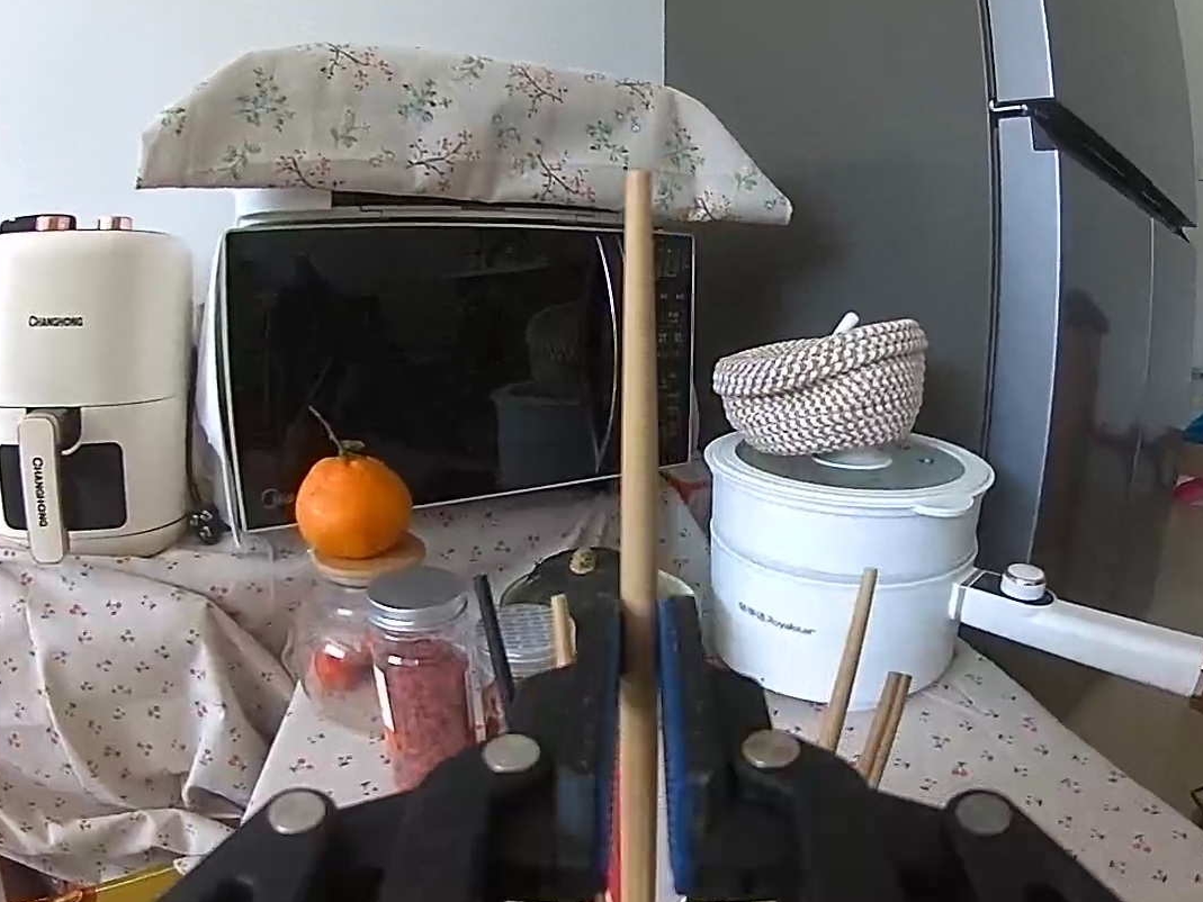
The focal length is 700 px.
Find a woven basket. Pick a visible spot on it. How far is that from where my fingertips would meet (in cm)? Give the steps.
Where the fingertips would meet: pixel (636, 624), depth ≈ 13.1 cm
Woven basket: pixel (833, 393), depth ≈ 47.5 cm
Ahead = object depth - fingertip depth = 47.5 - 13.1 = 34.4 cm
Right of the fingertips ≈ 13.8 cm
Down from the fingertips ≈ -7.0 cm
Total distance = √(ahead² + right² + down²) = √(34.4² + 13.8² + (-7.0)²) = 37.7 cm
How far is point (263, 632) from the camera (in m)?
0.52
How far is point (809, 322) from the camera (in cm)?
78.7
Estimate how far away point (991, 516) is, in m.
0.61
